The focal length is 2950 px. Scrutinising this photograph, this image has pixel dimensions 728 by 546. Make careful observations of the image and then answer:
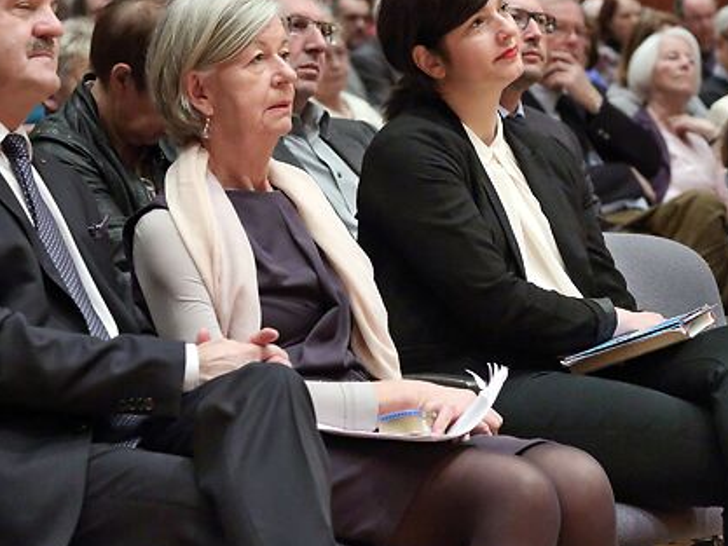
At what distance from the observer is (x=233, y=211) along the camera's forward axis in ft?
15.4

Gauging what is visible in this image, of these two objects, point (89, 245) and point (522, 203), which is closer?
point (89, 245)

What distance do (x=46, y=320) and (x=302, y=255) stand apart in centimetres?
72

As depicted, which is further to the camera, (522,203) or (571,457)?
(522,203)

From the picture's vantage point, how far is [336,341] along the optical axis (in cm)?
474

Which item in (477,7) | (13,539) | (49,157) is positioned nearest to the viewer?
(13,539)

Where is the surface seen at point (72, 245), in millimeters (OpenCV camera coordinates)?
(-438, -42, 4435)

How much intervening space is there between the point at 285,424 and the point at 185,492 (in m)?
0.16

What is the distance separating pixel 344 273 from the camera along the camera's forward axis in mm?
4815

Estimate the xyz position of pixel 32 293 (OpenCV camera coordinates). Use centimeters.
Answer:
(-47, 3, 415)

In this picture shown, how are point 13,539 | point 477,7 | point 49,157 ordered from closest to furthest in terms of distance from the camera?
point 13,539 < point 49,157 < point 477,7

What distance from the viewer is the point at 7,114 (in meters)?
4.37

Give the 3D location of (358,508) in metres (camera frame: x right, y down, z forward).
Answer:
(-0.01, 0.35, 4.42)

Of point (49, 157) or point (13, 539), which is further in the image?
point (49, 157)

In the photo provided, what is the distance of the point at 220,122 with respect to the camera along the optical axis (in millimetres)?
4813

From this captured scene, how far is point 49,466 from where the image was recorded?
400 cm

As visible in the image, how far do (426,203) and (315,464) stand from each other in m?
1.29

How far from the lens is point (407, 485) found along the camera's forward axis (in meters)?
4.43

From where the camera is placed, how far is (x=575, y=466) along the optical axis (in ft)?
14.9

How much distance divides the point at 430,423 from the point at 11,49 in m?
0.86

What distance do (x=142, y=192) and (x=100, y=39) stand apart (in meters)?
0.36

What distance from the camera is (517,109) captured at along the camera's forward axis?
7.42m

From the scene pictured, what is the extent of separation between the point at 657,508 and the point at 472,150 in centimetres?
86
